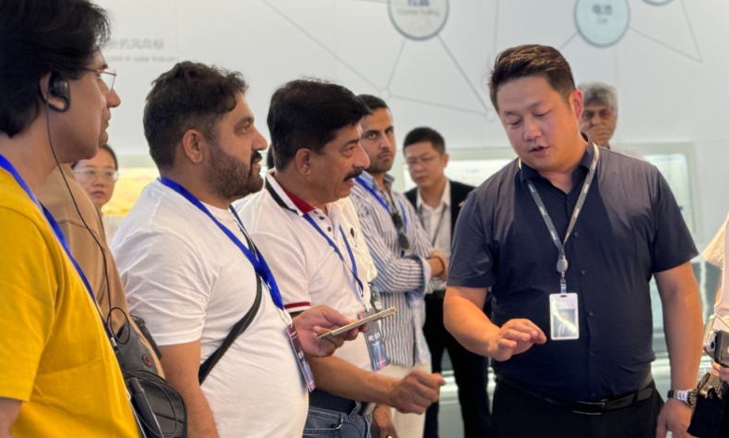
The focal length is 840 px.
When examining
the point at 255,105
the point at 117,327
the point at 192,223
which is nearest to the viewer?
the point at 117,327

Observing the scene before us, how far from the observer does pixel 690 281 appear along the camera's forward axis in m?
2.18

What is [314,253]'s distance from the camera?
223cm

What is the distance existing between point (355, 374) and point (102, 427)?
1033 mm

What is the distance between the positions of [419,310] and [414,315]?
0.06m

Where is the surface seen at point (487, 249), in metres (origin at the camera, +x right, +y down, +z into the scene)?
(0.33, 0.08, 2.22)

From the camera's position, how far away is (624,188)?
217 cm

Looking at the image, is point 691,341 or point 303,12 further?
point 303,12

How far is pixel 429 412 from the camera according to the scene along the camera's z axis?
4.14 metres

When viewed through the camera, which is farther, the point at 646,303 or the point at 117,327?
the point at 646,303

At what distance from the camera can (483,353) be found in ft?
6.45

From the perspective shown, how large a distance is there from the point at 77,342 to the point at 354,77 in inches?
189

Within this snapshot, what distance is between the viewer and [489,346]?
1952mm

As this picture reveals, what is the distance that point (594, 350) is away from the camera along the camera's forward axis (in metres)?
2.06

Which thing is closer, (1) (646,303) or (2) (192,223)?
(2) (192,223)

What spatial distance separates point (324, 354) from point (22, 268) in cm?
108

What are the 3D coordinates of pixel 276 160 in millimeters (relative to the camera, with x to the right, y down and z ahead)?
(-248, -166, 2363)

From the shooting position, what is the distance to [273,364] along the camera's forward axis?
5.83 ft

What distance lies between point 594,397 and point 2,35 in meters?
1.58

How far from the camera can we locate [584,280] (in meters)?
2.11

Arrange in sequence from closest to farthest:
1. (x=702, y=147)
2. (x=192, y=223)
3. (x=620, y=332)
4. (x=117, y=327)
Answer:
(x=117, y=327), (x=192, y=223), (x=620, y=332), (x=702, y=147)

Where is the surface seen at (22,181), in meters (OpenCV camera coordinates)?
(-0.43, -0.05, 1.06)

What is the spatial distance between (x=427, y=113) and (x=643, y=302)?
3842 millimetres
